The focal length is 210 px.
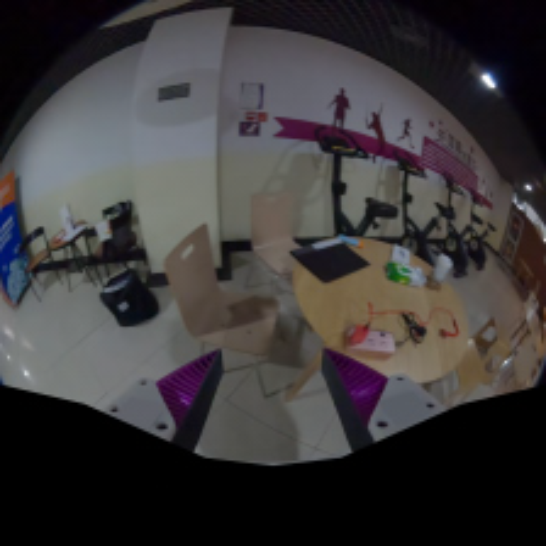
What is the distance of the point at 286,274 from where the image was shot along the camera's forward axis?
1448 mm

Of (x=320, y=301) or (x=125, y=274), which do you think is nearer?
(x=320, y=301)

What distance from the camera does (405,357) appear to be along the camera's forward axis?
54.0cm

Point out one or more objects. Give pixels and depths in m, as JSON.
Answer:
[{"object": "dark chair", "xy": [123, 240], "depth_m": 1.442}, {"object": "cluttered tabletop", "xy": [403, 318], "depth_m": 0.679}]

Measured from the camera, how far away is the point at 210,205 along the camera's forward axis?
1603 mm

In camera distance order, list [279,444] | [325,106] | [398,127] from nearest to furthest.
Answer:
[279,444] → [325,106] → [398,127]

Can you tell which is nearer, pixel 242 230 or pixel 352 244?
pixel 352 244

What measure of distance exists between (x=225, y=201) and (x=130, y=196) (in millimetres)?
1002

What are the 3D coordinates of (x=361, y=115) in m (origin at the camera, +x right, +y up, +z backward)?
(1.003, 1.768, -1.749)

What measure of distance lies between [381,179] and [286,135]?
1.37 meters

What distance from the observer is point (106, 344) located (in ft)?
3.88

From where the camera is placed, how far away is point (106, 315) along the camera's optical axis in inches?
55.42

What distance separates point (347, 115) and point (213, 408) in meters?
2.85

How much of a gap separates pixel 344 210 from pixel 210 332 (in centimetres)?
220.1

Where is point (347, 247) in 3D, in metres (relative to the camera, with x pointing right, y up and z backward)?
(0.381, 0.128, -1.047)

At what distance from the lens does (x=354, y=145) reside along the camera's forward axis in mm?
1871

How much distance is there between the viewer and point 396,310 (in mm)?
712

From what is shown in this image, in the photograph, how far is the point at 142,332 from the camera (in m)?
1.36
